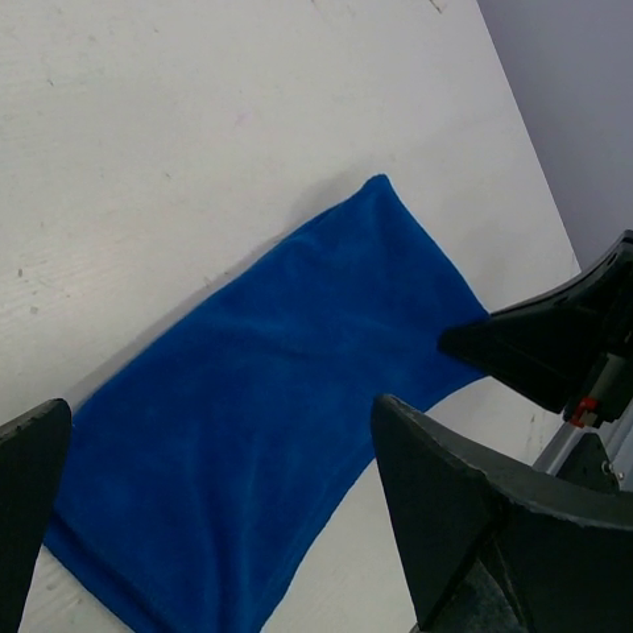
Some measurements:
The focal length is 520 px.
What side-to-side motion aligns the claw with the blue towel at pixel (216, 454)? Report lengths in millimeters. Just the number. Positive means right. -9
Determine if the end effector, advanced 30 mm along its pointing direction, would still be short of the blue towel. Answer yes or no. Yes.
